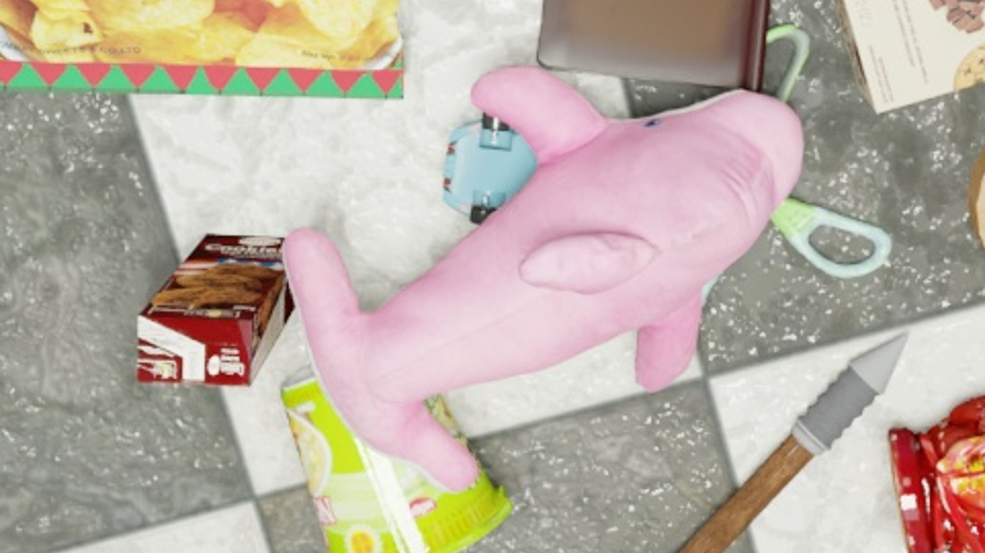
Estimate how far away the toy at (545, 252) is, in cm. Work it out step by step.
Edge pixels: (355, 433), (769, 94)
True size ≈ 25.2 cm
Apparent size = sqrt((769 - 355)^2 + (433 - 94)^2) = 535 px
Focal length ≈ 1880 px
Distance = focal length * true size / apparent size = 1880 * 25.2 / 535 = 88.6 cm
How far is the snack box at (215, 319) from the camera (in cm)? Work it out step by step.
Edge pixels: (142, 308), (293, 307)
True size ≈ 7.3 cm
Apparent size = sqrt((293 - 142)^2 + (308 - 307)^2) = 151 px
Distance = focal length * true size / apparent size = 1880 * 7.3 / 151 = 90.9 cm
